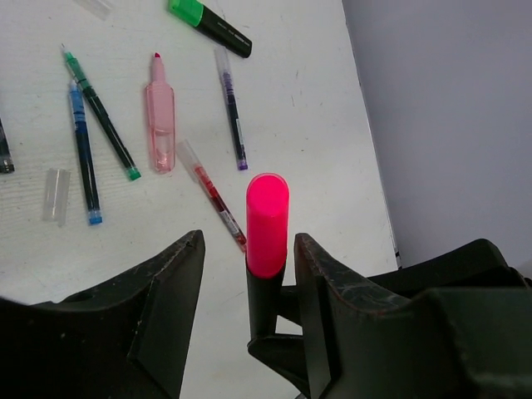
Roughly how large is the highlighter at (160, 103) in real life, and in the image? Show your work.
Real size: about 11.7 cm
Edges: (156, 53), (166, 172)
Size in pixels = sqrt((166 - 156)^2 + (172 - 53)^2) = 119 px
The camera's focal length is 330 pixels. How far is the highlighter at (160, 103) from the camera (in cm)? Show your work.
Distance from the camera = focal length * real size / size in pixels = 330 * 11.7 / 119 = 32.4 cm
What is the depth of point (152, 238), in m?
0.304
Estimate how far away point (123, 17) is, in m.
0.302
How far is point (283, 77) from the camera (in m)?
0.441
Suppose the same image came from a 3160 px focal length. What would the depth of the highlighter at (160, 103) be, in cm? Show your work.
Distance from the camera = focal length * real size / size in pixels = 3160 * 11.7 / 119 = 310.7 cm
